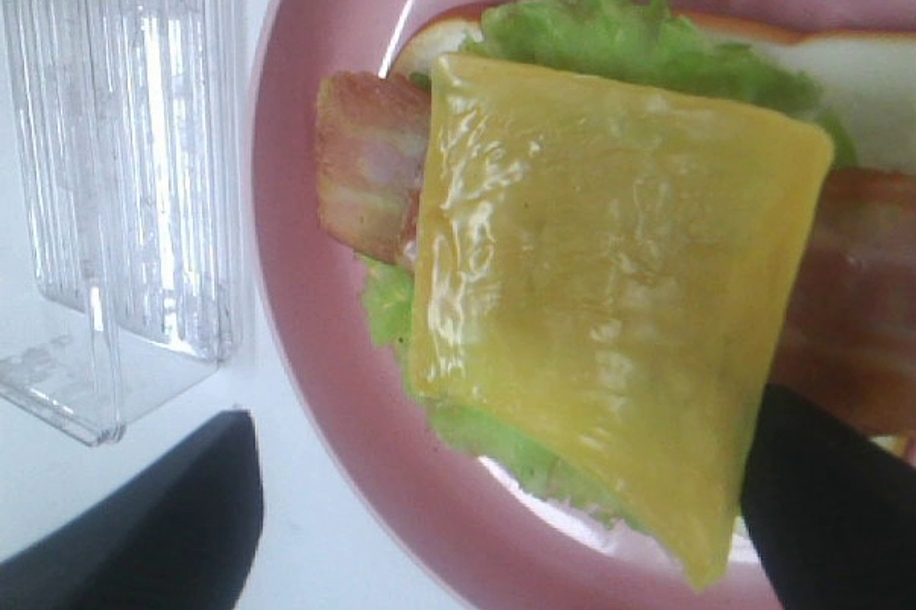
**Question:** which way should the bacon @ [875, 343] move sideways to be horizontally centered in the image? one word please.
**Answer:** left

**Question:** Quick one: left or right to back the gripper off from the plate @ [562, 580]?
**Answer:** left

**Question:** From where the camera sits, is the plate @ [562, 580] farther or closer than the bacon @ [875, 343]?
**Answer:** farther

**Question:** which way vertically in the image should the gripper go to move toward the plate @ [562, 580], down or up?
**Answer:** down

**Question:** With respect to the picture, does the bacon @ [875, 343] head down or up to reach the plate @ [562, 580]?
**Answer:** down

